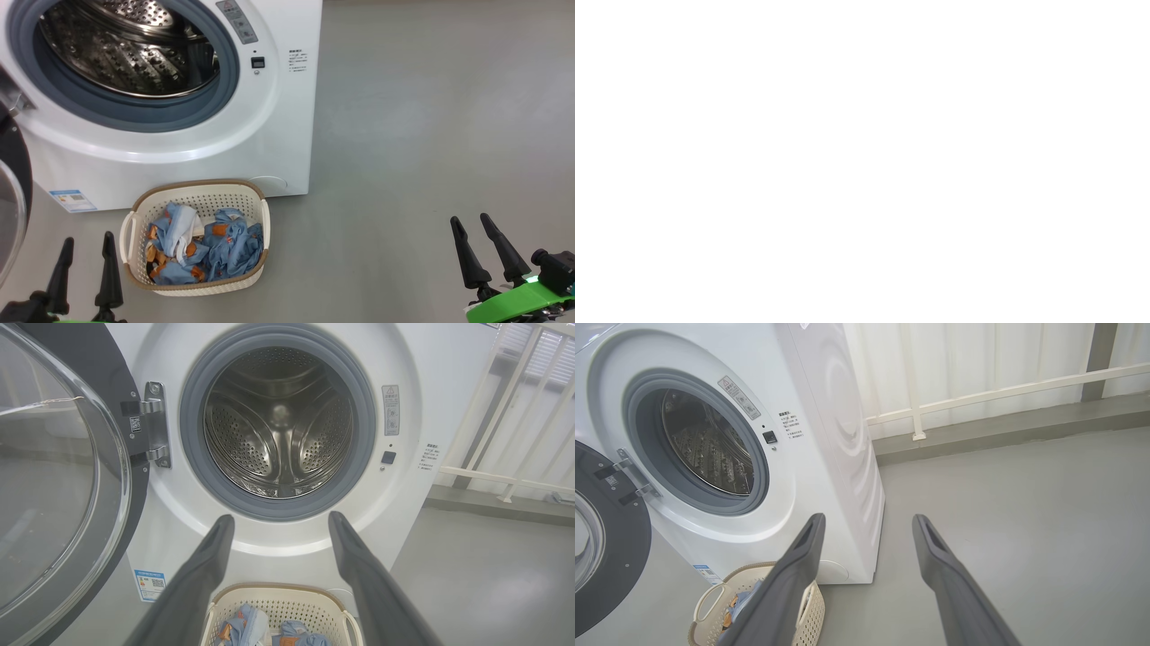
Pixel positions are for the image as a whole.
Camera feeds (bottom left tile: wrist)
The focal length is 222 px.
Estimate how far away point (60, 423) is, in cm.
21.6
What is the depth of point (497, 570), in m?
0.89
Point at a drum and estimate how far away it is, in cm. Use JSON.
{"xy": [278, 422], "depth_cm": 40.1}
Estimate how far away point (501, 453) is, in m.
1.26
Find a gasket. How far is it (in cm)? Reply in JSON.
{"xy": [197, 458], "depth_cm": 39.4}
